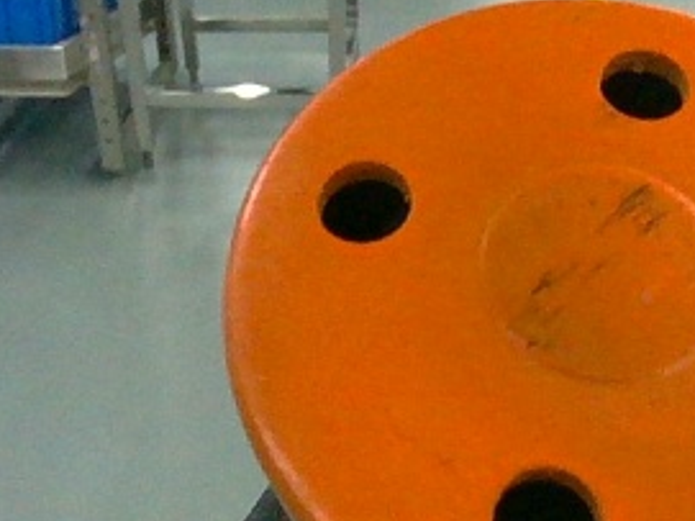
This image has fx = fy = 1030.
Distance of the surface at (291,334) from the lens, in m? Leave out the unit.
0.064
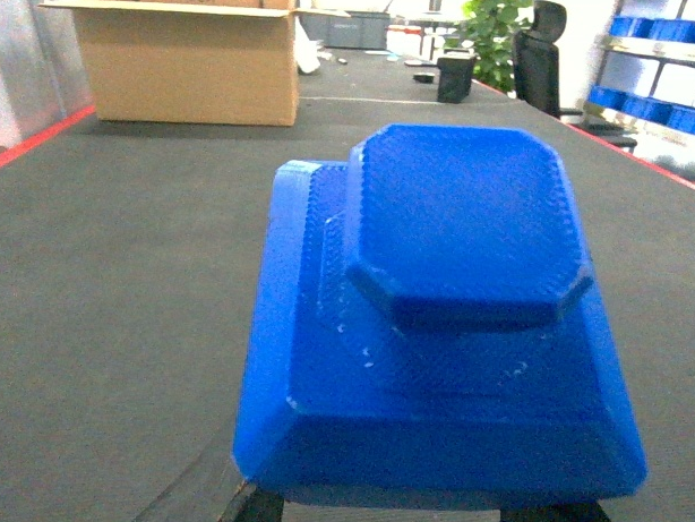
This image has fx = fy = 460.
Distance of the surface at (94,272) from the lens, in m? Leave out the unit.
0.529
